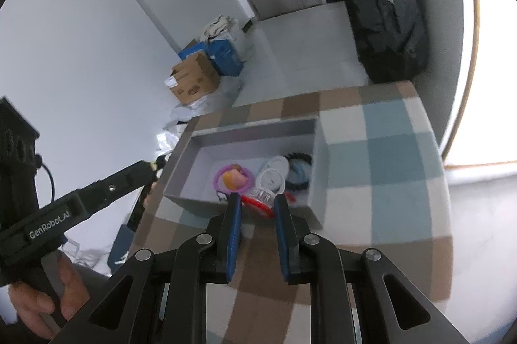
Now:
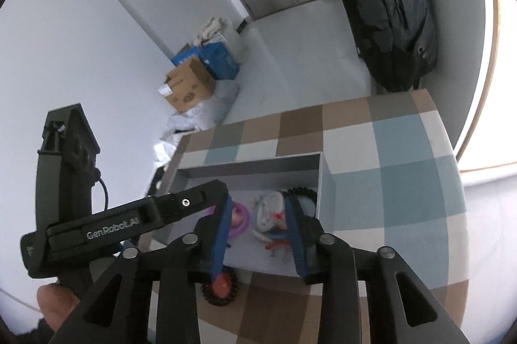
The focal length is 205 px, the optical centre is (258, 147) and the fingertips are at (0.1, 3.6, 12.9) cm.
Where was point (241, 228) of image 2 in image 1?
[247, 187]
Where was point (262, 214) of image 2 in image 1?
[267, 175]
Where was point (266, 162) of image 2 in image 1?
[272, 126]
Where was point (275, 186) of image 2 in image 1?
[277, 152]
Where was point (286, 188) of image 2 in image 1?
[287, 152]
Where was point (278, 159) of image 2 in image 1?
[282, 124]
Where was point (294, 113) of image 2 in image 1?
[295, 98]
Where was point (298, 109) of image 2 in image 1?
[299, 95]
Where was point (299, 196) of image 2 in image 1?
[297, 160]
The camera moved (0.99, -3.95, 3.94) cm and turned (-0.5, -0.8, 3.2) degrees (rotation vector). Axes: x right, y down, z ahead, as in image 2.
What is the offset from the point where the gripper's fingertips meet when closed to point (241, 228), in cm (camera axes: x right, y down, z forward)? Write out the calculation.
Same point in image 1: (247, 187)
Lens distortion: too large to triangulate
Depth ≈ 20.8 cm
Right of the camera ≈ -1.8 cm
Down from the camera ≈ 8.8 cm
From the fingertips = (right, down, depth) - fingertips = (-1.8, 8.8, 20.8) - (0.1, 3.6, 12.9) = (-1.9, 5.2, 7.9) cm
Between the fingers? no
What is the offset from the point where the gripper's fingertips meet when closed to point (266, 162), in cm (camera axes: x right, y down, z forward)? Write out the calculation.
Same point in image 1: (272, 126)
Lens distortion: small
With the camera's turn undone = (272, 126) rotated by (0.5, 0.8, -3.2) degrees = (274, 123)
Parallax in y = 123 - 162 = -39 px
Pixels from centre = 123 - 147 = -24 px
Depth = (focal length × move down - pixels from centre × move ahead) / parallax = (205 × (-3.95) - (-24) × 3.94) / (-39) = (-809.75 - (-94.56)) / (-39) = -715.19 / (-39) = 18.3 cm
Right of the camera = (x - centre x) × depth / focal length = (266 - 258) × 18.3 / 205 = 0.7 cm
Down from the camera = (y - centre y) × depth / focal length = (162 - 147) × 18.3 / 205 = 1.3 cm
From the fingertips = (right, down, depth) - fingertips = (0.7, 1.3, 18.3) - (0.1, 3.6, 12.9) = (0.6, -2.3, 5.4) cm
Between the fingers? no
